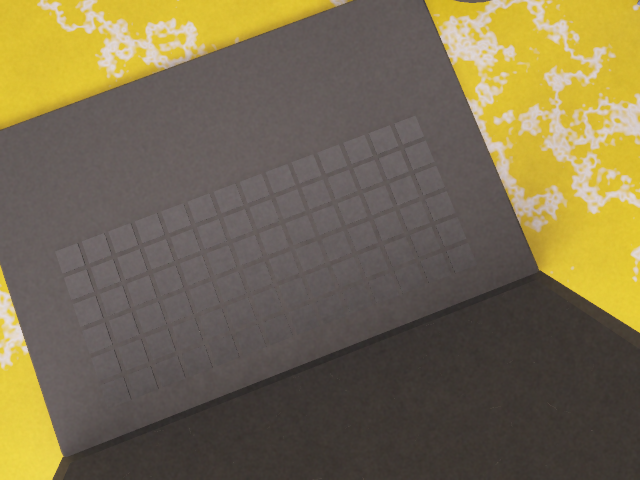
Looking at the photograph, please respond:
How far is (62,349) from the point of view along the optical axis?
357mm

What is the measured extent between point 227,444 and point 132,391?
89 millimetres

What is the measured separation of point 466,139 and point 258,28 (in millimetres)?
171

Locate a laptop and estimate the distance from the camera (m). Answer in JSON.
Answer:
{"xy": [301, 275], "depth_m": 0.363}

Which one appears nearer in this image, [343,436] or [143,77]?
[343,436]

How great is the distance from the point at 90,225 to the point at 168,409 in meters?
0.14

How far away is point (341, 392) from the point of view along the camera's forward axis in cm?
31.3

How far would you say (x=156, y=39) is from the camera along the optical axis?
39.2 centimetres

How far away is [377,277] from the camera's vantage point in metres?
0.36

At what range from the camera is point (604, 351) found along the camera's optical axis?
0.884ft

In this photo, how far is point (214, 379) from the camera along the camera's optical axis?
356mm

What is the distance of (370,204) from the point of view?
0.37 m

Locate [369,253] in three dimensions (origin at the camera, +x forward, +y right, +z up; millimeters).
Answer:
(363, 33, -9)

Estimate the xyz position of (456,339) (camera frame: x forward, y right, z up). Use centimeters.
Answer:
(32.2, 8.2, -6.0)

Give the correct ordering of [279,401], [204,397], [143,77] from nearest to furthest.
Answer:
[279,401] < [204,397] < [143,77]

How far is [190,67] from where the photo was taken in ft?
1.24

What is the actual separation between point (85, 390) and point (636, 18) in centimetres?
46.9

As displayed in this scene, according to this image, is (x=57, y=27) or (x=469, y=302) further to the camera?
(x=57, y=27)
